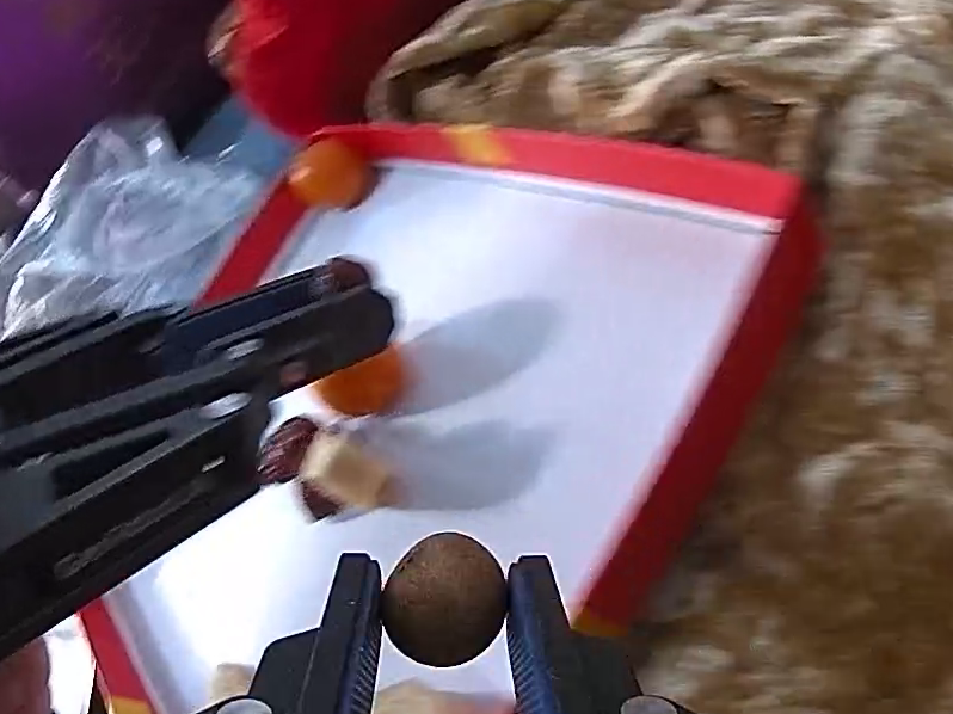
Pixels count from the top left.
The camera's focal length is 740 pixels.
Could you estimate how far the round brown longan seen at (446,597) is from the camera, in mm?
The round brown longan seen at (446,597) sits about 114 mm away.
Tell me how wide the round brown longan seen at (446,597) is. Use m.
That'd be about 0.022 m.
